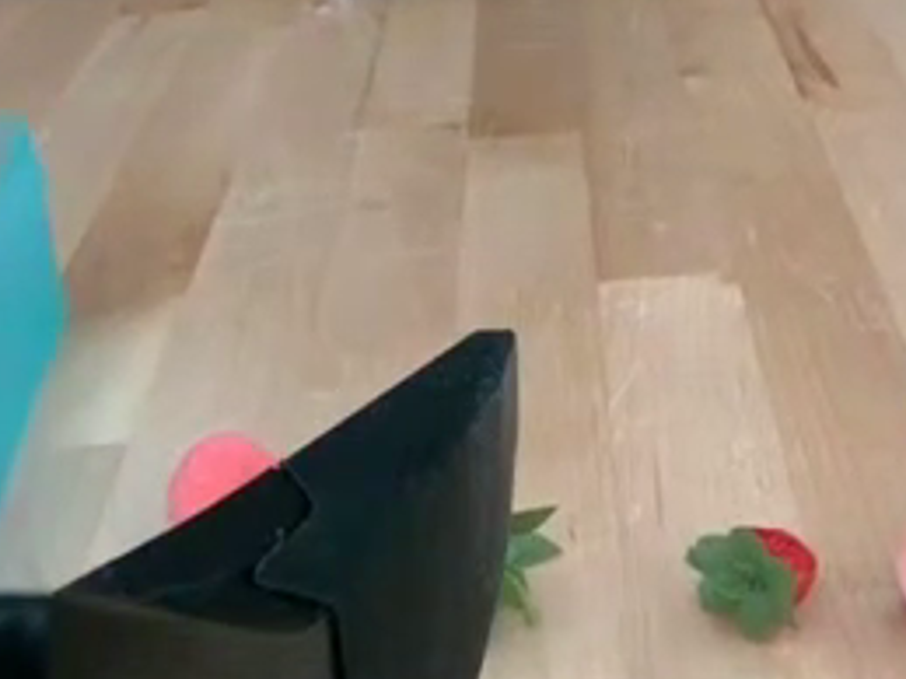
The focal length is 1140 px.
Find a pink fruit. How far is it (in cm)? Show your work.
Position in the image: (222, 460)
Edge pixels: (168, 497), (254, 443)
Size in the image = √((254 - 168)² + (497 - 443)²) = 102 px
Actual size ≈ 2.4 cm
Depth = focal length × actual size / size in the image = 1140 × 2.4 / 102 = 26.8 cm
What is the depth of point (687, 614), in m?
0.28
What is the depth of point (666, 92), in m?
0.49
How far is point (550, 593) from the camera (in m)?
0.28
